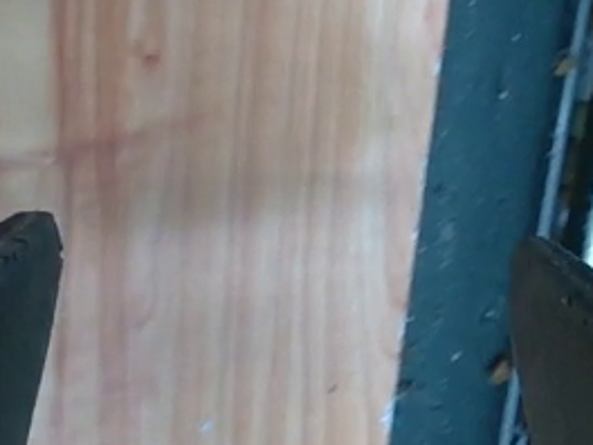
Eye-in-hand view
| the spot at (219, 401) depth | 0.20 meters |
| depth to the spot at (302, 1) | 0.17 meters |
| dist the spot at (302, 1) to the spot at (315, 423) | 0.09 meters |
| Distance (the spot at (490, 392), the spot at (219, 401)) | 0.07 meters |
